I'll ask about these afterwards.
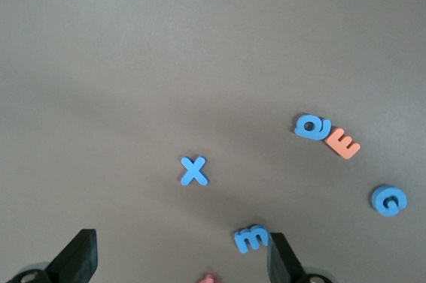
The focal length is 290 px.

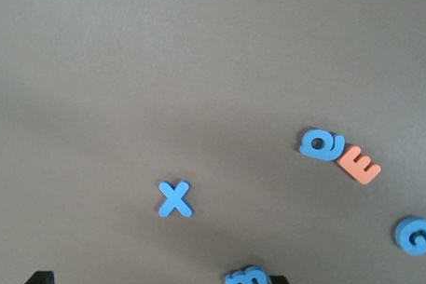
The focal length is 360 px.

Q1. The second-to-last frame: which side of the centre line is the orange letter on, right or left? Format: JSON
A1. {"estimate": "right"}

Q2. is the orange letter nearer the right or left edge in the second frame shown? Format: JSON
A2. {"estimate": "right"}

